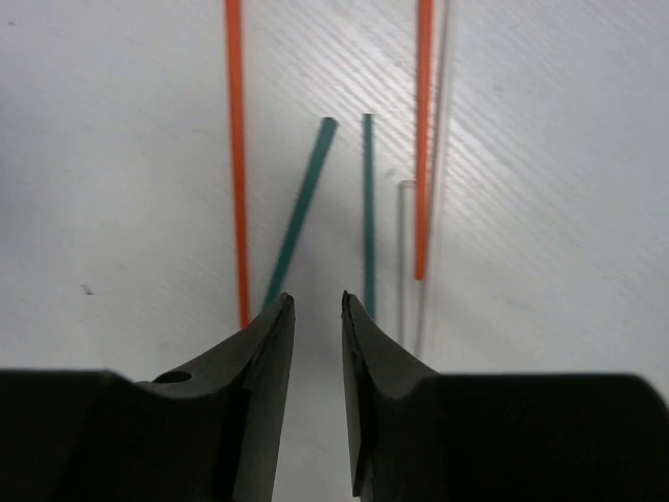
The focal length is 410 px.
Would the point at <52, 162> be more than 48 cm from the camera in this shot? No.
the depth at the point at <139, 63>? The point at <139, 63> sits about 19.2 cm away.
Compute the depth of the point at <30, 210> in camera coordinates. Somewhere near 21.0 cm.
